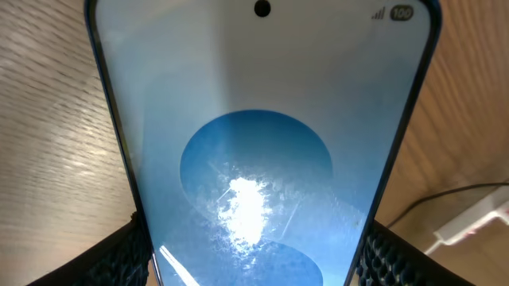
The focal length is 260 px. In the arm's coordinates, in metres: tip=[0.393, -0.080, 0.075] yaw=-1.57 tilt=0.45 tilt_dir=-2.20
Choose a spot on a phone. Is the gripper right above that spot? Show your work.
Phone: at (262, 88)
Going straight down, the gripper lands at: (253, 234)
Offset right in the image ≈ 0.004 m
Offset up in the image ≈ 0.057 m
Image right, in the arm's axes = (cos(yaw), sin(yaw)) = (cos(-1.57), sin(-1.57)) = (0.001, -1.000)
Image up, in the arm's axes = (-sin(yaw), cos(yaw)) = (1.000, 0.001)
Move = offset right × image right + offset up × image up = 0.004 × (0.001, -1.000) + 0.057 × (1.000, 0.001) = (0.057, -0.004) m
Target = tip + move = (0.393, -0.080) + (0.057, -0.004) = (0.450, -0.084) m
Distance to move = √(0.057² + (-0.004)²) = 0.057 m
Lined up (within 0.02 m)? 0.057 ≥ 0.02, so no
